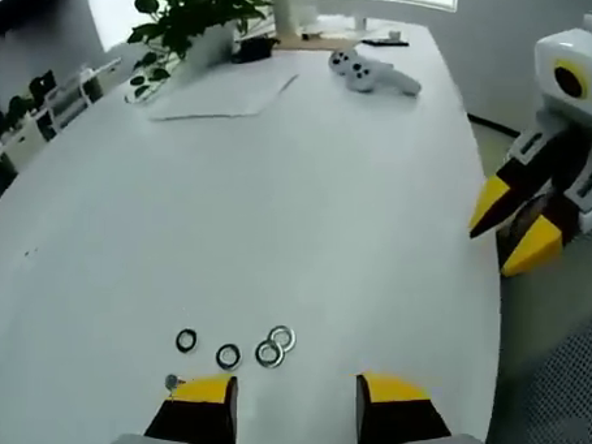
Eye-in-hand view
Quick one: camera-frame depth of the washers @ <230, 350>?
Depth: 17.3 centimeters.
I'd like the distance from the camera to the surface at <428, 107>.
Estimated at 39.0 centimeters.
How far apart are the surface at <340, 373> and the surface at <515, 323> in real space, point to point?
Roughly 15.2 centimeters.
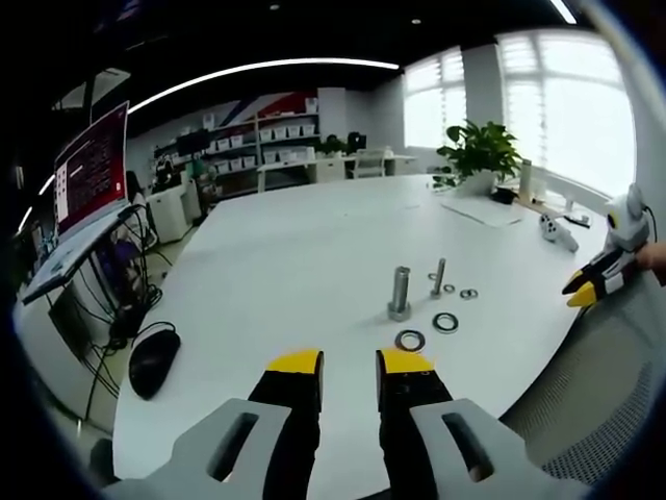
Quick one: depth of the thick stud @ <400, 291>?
Depth: 25.1 centimeters.
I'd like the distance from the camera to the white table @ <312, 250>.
Estimated at 45.0 centimeters.
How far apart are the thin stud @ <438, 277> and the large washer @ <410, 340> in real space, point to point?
Roughly 9.8 centimeters.
